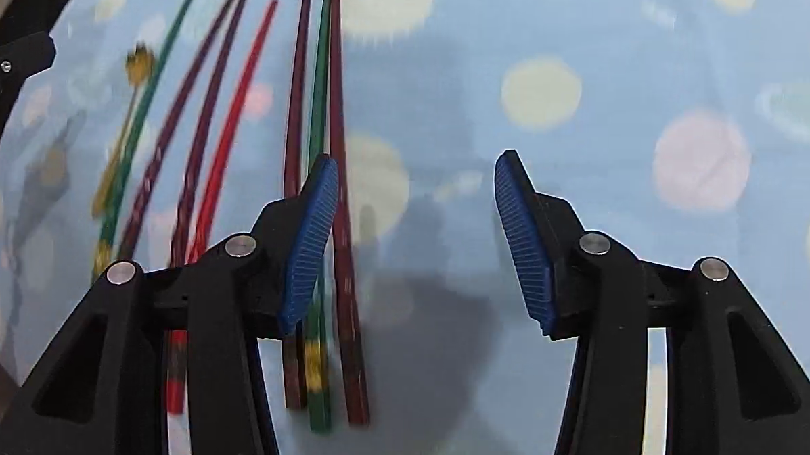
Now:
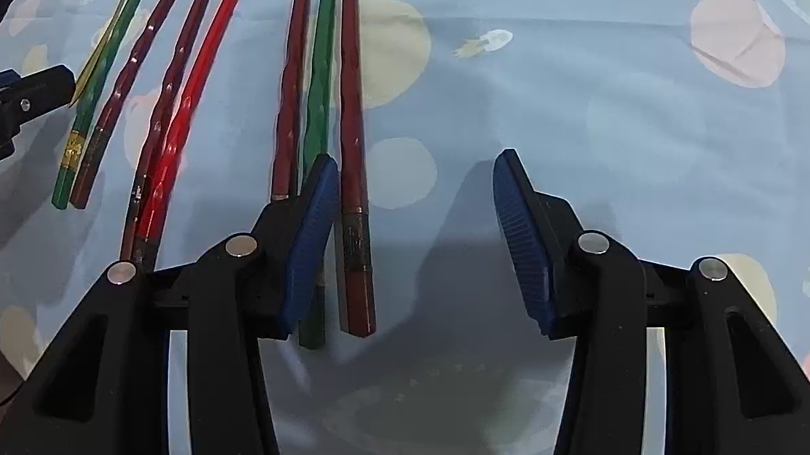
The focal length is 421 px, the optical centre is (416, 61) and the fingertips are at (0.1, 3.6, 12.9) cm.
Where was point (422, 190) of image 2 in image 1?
[404, 314]
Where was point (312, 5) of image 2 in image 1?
[303, 142]
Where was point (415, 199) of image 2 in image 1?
[399, 321]
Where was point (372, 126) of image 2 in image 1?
[361, 262]
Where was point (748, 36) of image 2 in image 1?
[712, 159]
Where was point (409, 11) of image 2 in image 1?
[391, 151]
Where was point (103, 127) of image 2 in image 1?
[126, 245]
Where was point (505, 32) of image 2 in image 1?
[477, 174]
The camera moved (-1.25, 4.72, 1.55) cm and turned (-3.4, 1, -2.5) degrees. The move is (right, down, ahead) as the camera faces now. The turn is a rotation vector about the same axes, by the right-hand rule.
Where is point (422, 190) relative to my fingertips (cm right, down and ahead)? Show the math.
Same point in image 1: (404, 314)
Lens distortion: too large to triangulate
Depth by eye: about 12.6 cm
Right of the camera = (x - centre x) * depth / focal length = (422 - 416) * 12.6 / 421 = 0.2 cm
Down from the camera = (y - centre y) * depth / focal length = (190 - 61) * 12.6 / 421 = 3.9 cm
Offset = (right, down, depth) - fingertips = (0.2, 3.9, 12.6) - (0.1, 3.6, 12.9) = (0.1, 0.3, -0.3) cm
If I closed now, would that point be between the fingertips? yes
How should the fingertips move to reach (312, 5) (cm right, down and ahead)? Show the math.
Same point in image 1: (303, 142)
Lens distortion: small
Corrected for the turn = (303, 142) rotated by (3.4, -1, 2.5) degrees = (293, 112)
Disparity in y = 112 - 5 = 107 px
Pixels from centre = 112 - 61 = 51 px
Depth = (focal length * move down - pixels from centre * move ahead) / disparity = (421 * 4.72 - 51 * 1.55) / 107 = (1987.12 - 79.05) / 107 = 1908.07 / 107 = 17.8 cm
Right of the camera: about -4.6 cm
Down from the camera: about -2.5 cm
Offset = (right, down, depth) - fingertips = (-4.6, -2.5, 17.8) - (0.1, 3.6, 12.9) = (-4.7, -6.1, 4.9) cm
If I closed now, would that point be between the fingertips? no
